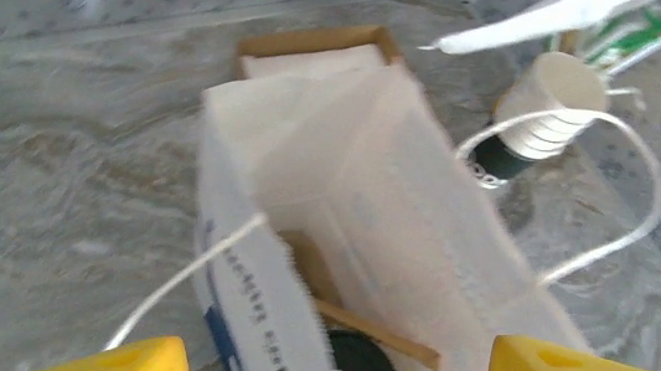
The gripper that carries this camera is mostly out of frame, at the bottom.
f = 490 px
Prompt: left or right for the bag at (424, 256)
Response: Right

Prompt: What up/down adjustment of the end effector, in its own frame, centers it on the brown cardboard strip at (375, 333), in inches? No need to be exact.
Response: 8 in down

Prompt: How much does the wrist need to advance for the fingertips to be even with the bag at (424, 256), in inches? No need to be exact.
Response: Approximately 8 in

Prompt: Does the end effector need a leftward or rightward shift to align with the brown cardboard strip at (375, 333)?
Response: Right

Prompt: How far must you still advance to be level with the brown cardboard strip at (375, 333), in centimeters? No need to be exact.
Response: Approximately 22 cm

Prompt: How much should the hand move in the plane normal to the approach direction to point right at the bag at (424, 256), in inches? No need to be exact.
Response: 2 in right, 4 in down

